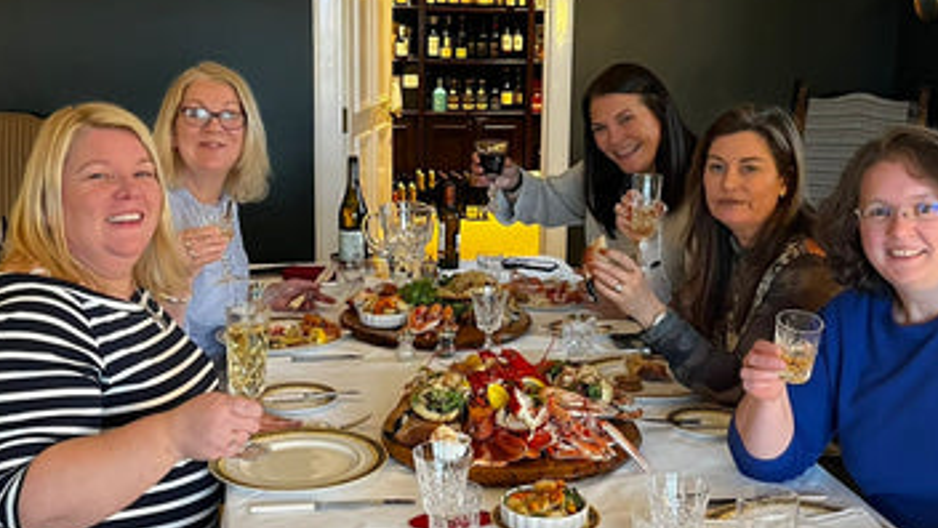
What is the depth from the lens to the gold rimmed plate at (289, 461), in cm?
188.1
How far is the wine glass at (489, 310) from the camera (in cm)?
244.7
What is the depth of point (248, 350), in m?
1.78
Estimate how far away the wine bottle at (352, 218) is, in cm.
339.6
